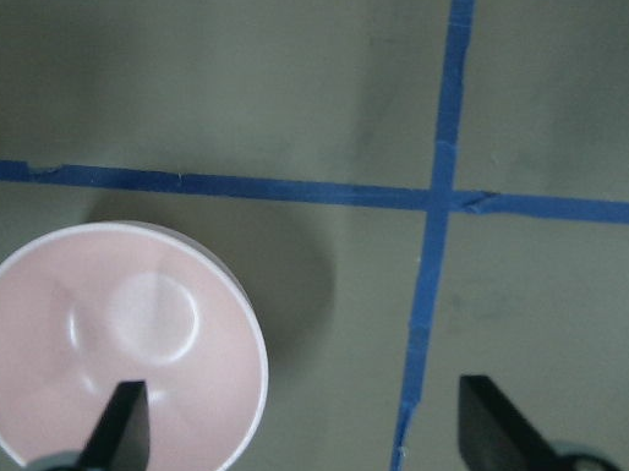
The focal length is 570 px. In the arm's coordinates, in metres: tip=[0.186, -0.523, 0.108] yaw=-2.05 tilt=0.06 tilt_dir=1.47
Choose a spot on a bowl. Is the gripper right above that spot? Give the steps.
Bowl: pixel (99, 305)
Going straight down, the gripper lands at: (297, 288)
Error right in the image ≈ -0.093 m
Error up in the image ≈ -0.007 m
Image right, in the arm's axes = (cos(yaw), sin(yaw)) = (cos(-2.05), sin(-2.05)) = (-0.461, -0.887)
Image up, in the arm's axes = (-sin(yaw), cos(yaw)) = (0.887, -0.461)
Move = error right * image right + error up * image up = -0.093 * (-0.461, -0.887) + (-0.007) * (0.887, -0.461) = (0.037, 0.086) m
New position = tip + move = (0.186, -0.523) + (0.037, 0.086) = (0.223, -0.437) m
Length of the move = sqrt(0.037^2 + 0.086^2) = 0.094 m
Lined up (within 0.02 m)? 0.094 >= 0.02, so no
